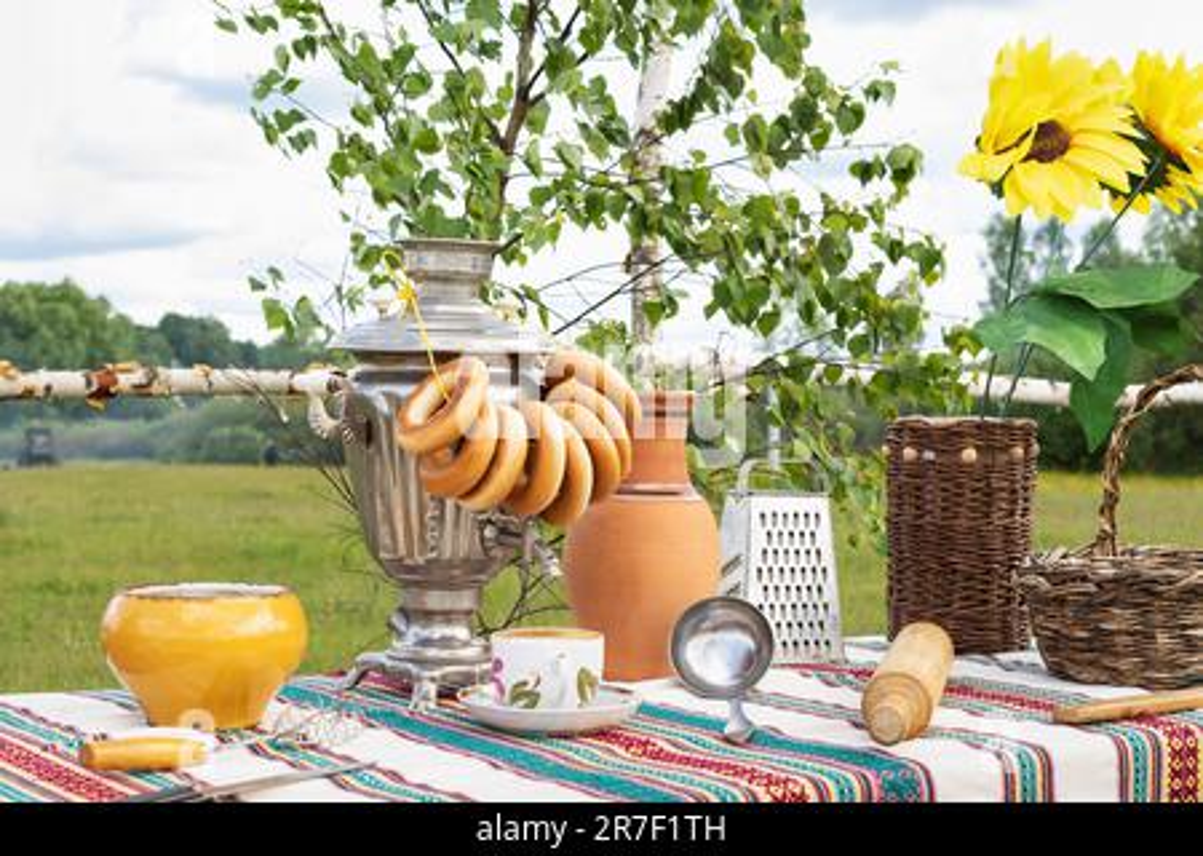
Query: If you stretched a string from the clay jug at (645, 549) straight to point (437, 616), how long would it be? Give it in m. Digits only.
Result: 0.21
Query: Which lies at the greater depth: the wicker basket at (961, 528) or the yellow bowl of honey at (204, 651)?
Result: wicker basket
Query: Need depth of the string of bagels from the camera. Give it in m. Digits only.
Result: 2.19
Query: Estimate depth: the samovar lid. Give it in m. Digits only.
Result: 2.31
Query: Estimate, in the real 3D scene, the distance from the string of bagels at (522, 437) to the yellow bowl of honey at (204, 651). Give it in m. Digits only.
Result: 0.33
Query: How much distance separates the camera from the clay jug? Give it in m. Digits only.
Result: 2.36
